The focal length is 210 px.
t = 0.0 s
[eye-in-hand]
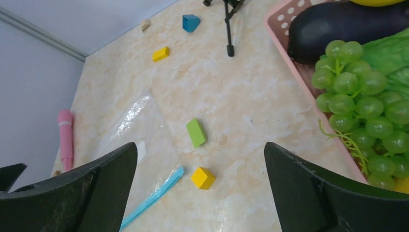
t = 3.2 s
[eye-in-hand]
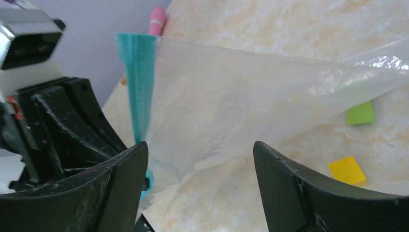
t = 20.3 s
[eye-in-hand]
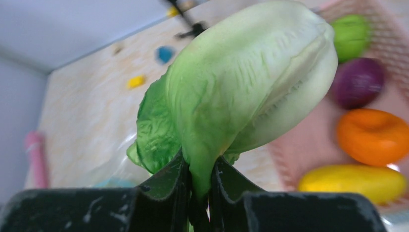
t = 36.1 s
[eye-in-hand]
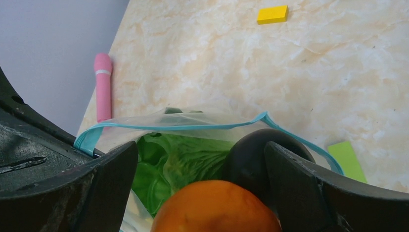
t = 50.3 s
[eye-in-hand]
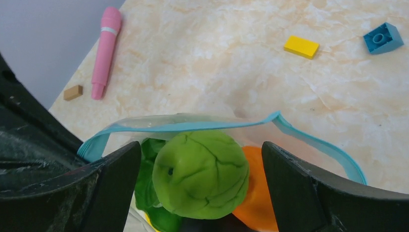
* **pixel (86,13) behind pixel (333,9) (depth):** 8.4 inches
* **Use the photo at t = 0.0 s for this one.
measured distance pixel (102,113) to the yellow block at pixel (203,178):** 17.8 inches
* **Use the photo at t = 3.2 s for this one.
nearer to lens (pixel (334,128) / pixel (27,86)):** Pixel (27,86)
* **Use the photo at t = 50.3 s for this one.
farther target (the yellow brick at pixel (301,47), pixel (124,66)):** Pixel (124,66)
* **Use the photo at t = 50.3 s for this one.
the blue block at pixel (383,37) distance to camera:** 11.8 inches
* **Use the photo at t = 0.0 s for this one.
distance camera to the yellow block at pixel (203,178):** 13.2 inches
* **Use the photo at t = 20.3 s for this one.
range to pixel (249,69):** 4.7 inches
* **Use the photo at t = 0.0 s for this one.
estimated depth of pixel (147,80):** 22.2 inches
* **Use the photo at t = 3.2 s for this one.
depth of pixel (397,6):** 10.6 inches
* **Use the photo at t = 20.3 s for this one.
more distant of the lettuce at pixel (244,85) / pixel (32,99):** Pixel (32,99)
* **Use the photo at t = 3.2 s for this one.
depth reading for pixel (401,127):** 8.5 inches
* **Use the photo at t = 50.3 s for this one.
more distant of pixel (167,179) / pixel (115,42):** Pixel (115,42)
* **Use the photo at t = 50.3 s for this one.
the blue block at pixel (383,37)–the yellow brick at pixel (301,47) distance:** 4.3 inches
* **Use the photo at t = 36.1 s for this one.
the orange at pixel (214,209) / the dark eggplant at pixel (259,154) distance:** 2.3 inches
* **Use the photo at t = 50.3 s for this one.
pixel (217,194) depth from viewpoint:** 5.5 inches
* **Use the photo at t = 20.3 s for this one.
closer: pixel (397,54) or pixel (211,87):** Pixel (211,87)
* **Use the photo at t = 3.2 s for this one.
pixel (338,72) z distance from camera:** 10.8 inches
